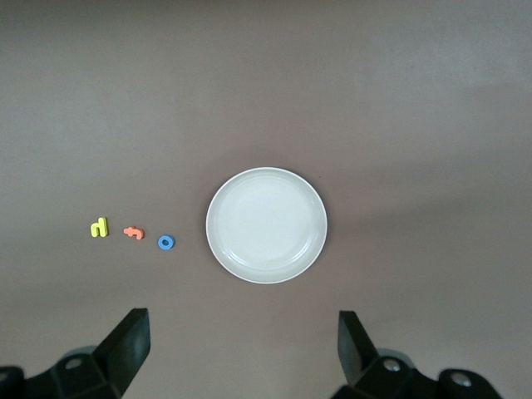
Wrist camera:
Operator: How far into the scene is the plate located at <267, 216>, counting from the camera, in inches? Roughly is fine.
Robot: Around 21 in.
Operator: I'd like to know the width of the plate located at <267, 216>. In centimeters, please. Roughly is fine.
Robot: Around 20 cm, I'd say.
